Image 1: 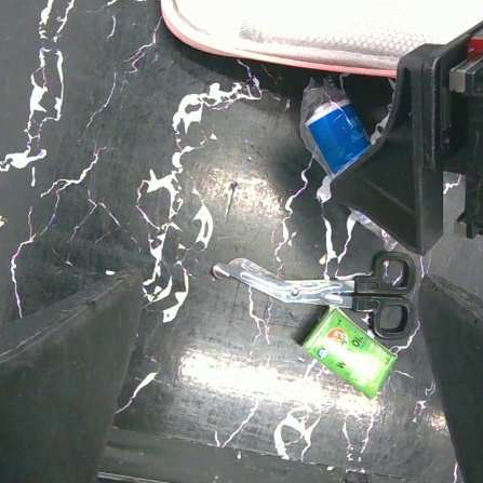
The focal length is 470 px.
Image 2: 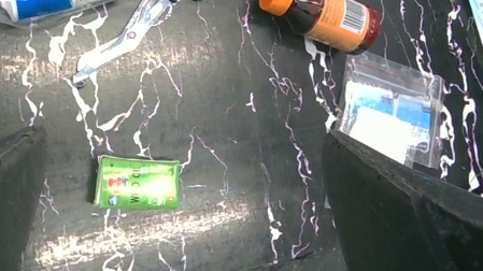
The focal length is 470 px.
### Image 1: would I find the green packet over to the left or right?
right

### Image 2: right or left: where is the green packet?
left

